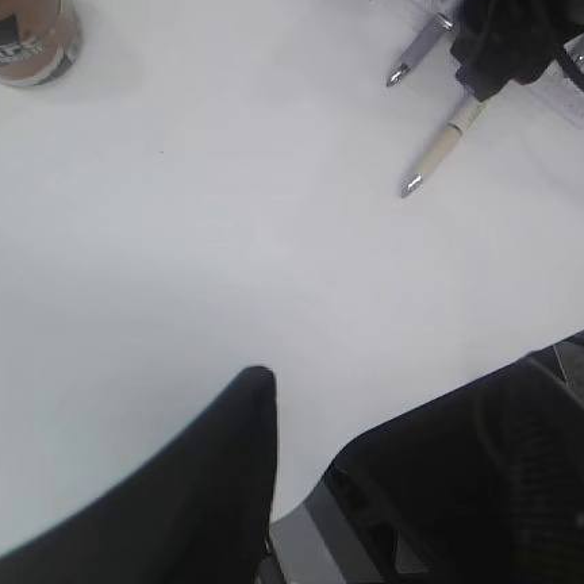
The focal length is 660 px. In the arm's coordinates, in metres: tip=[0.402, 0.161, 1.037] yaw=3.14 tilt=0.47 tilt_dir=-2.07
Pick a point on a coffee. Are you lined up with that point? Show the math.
Coffee: at (11, 15)
Spot straight below the gripper: (277, 309)
Offset right in the image: about -0.119 m
Offset up in the image: about 0.132 m
Image right, in the arm's axes = (cos(yaw), sin(yaw)) = (cos(3.14), sin(3.14)) = (-1.000, 0.002)
Image up, in the arm's axes = (-sin(yaw), cos(yaw)) = (-0.002, -1.000)
Move = offset right * image right + offset up * image up = -0.119 * (-1.000, 0.002) + 0.132 * (-0.002, -1.000) = (0.119, -0.132) m
New position = tip + move = (0.402, 0.161) + (0.119, -0.132) = (0.521, 0.029) m
Distance to move = sqrt(0.119^2 + (-0.132)^2) = 0.178 m
Lined up (within 0.02 m)? 0.178 >= 0.02, so no
